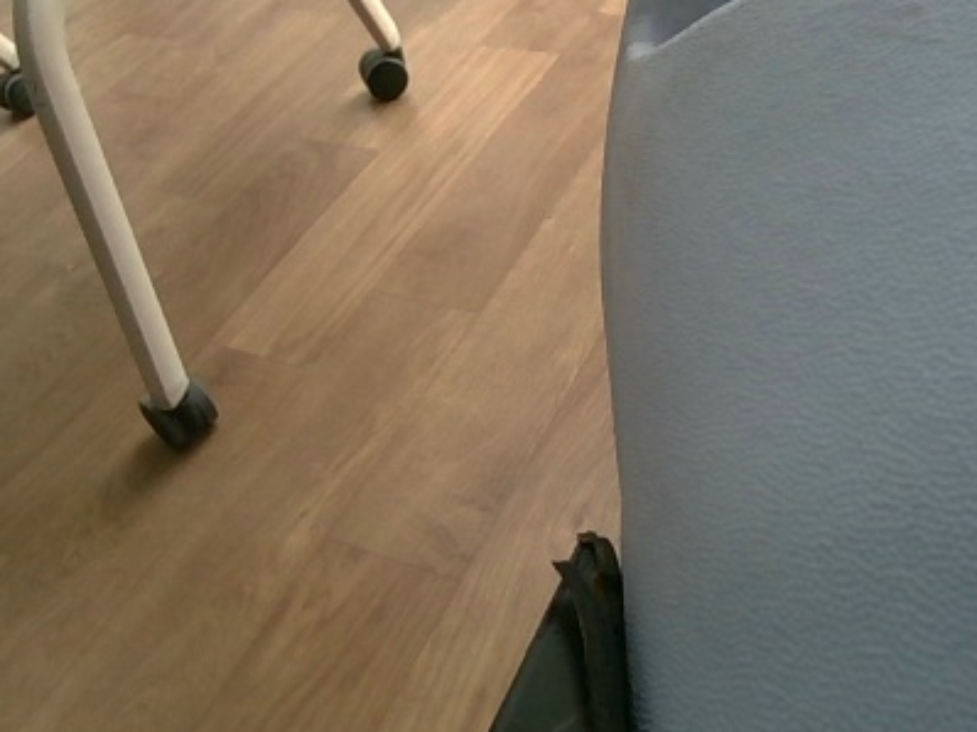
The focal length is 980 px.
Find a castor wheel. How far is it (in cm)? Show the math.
Pixel: (182, 426)
Edges: (158, 431), (205, 396)
Apparent size = √((205 - 158)² + (431 - 396)²) = 59 px
Actual size ≈ 4.4 cm
Distance = focal length · actual size / apparent size = 980 · 4.4 / 59 = 73.1 cm
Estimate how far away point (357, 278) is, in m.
0.902
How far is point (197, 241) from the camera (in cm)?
98.2
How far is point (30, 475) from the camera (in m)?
0.791
